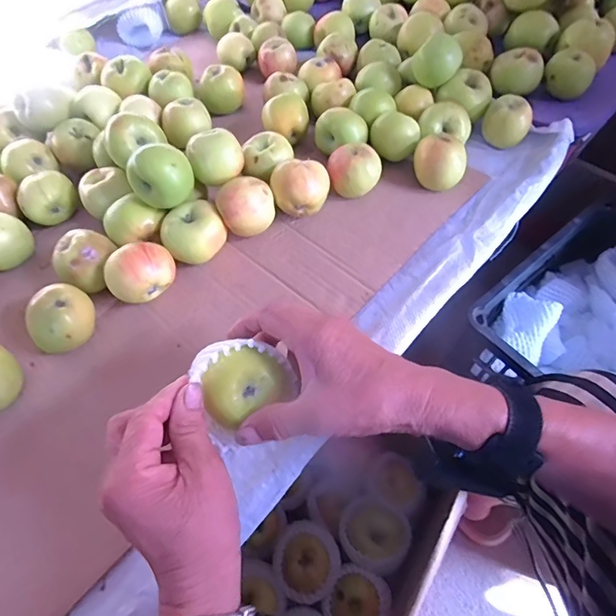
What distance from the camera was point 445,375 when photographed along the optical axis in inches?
11.78

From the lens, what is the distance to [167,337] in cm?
44.7

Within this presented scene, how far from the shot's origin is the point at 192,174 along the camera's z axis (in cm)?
45.9

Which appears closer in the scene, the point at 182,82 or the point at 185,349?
the point at 185,349

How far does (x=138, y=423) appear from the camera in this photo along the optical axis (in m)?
0.27

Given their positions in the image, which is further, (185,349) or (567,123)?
(567,123)

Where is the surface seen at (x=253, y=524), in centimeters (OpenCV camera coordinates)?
(-4.4, 17.6, 35.5)

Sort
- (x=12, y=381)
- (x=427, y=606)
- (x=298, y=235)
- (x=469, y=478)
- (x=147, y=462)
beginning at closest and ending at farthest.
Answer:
(x=147, y=462) < (x=469, y=478) < (x=12, y=381) < (x=298, y=235) < (x=427, y=606)

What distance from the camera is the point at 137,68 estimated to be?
0.60m

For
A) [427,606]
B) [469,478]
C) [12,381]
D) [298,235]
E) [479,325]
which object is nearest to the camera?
[469,478]

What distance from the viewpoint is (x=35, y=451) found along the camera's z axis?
0.41 m

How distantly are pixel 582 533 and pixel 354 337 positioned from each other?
235mm

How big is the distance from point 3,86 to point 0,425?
0.53 meters

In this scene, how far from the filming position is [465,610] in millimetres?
657

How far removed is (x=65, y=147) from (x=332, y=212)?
1.119ft

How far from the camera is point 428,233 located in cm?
49.2

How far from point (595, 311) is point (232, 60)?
26.26 inches

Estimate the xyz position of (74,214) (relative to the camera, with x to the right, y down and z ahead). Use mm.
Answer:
(-284, -114, 535)

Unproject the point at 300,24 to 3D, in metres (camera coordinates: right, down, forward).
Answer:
(-0.011, -0.444, 0.687)

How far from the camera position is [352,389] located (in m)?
0.28

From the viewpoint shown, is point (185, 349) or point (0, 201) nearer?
point (185, 349)

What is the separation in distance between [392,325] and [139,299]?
254mm

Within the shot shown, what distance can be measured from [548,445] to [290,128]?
1.478ft
